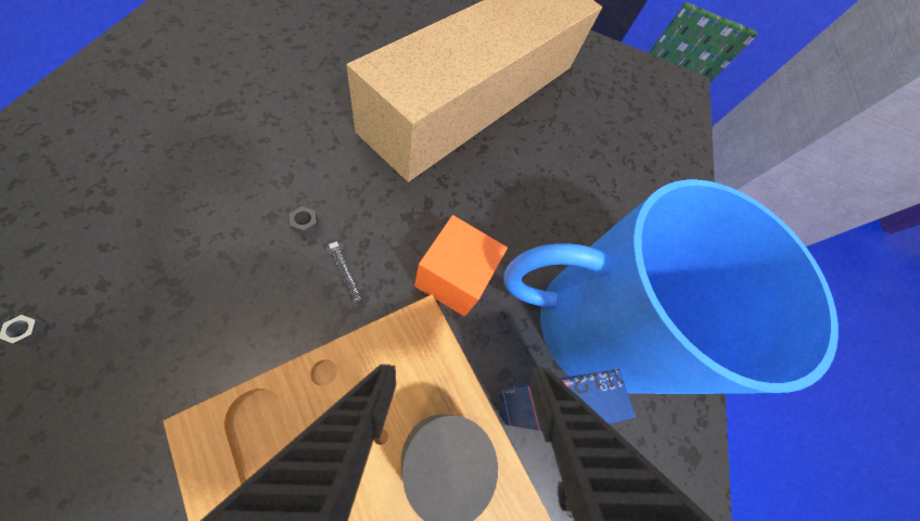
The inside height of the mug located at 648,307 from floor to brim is 101 mm.
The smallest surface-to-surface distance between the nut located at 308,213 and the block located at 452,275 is 77 mm.
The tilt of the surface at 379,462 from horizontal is 0°.
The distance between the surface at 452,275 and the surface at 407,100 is 114 mm.
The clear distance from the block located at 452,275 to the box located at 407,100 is 57 mm.
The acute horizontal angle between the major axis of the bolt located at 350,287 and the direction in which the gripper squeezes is 61°.
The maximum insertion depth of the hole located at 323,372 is 4 mm.
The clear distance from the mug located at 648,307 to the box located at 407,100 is 103 mm.
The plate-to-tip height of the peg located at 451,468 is 33 mm.
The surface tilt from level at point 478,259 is 0°.
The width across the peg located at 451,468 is 44 mm.
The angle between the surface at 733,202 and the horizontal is 89°.
